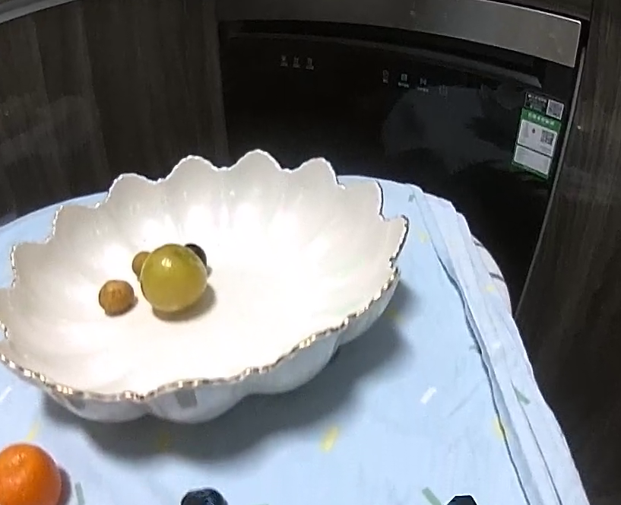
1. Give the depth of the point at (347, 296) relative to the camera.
30.8 cm
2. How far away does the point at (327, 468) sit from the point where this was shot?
22.1 cm
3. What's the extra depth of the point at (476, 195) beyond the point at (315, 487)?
30.9 cm
